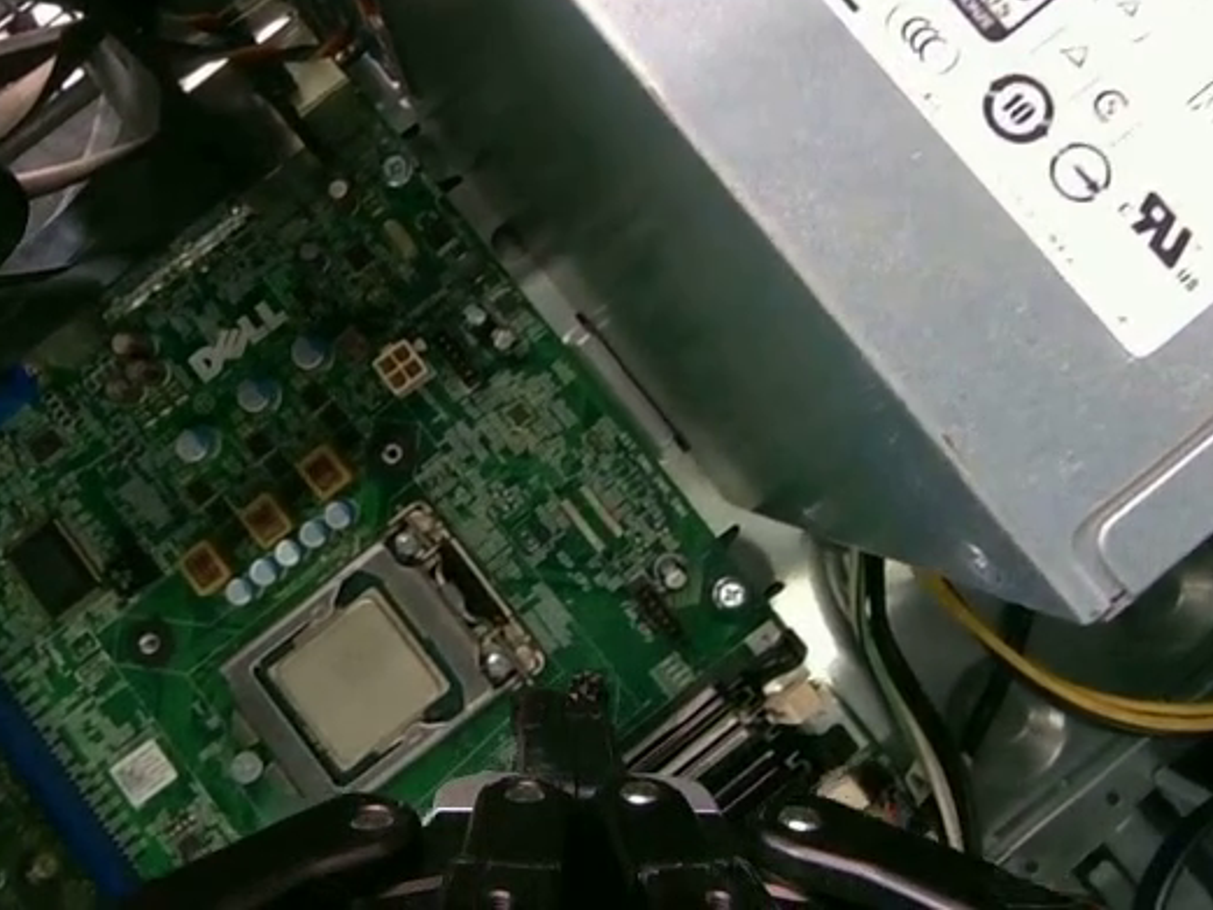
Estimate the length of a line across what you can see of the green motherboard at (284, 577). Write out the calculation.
Real span ≈ 15.9 cm
Endpoints: (61, 760), (566, 349)
Span in the image = √((566 - 61)² + (760 - 349)²) = 651 px
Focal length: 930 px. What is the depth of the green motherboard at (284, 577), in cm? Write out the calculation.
Distance = focal length × real span / span in the image = 930 × 15.9 / 651 = 22.7 cm
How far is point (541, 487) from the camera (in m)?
0.23
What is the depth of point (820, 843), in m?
0.09
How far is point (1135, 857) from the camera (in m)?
0.22
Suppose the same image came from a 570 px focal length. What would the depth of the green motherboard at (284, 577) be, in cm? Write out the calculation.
Distance = focal length × real span / span in the image = 570 × 15.9 / 651 = 13.9 cm
